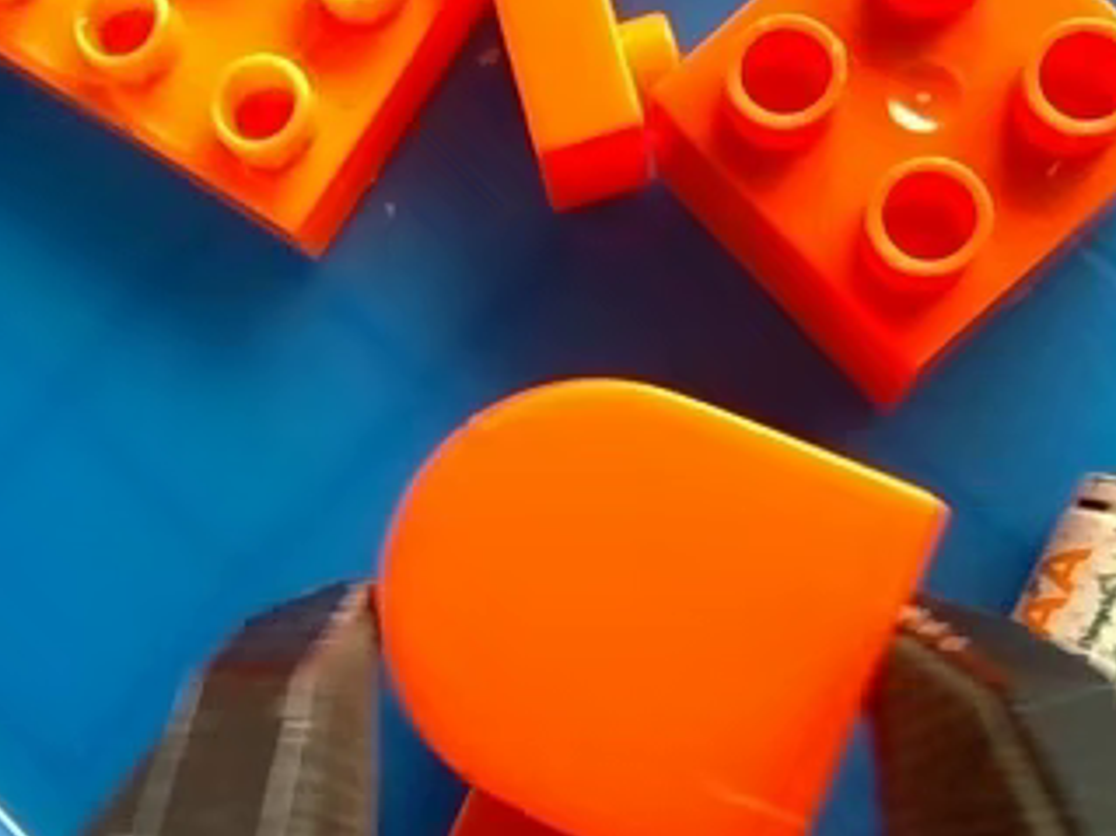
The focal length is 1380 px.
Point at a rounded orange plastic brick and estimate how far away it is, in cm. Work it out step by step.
Position in the image: (638, 620)
Edge pixels: (400, 511), (854, 713)
Span in pixels = √((854 - 400)² + (713 - 511)²) = 497 px
Real span ≈ 3.3 cm
Depth = focal length × real span / span in pixels = 1380 × 3.3 / 497 = 9.2 cm
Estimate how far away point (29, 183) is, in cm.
13.5
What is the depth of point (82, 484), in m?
0.132
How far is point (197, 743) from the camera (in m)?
0.077
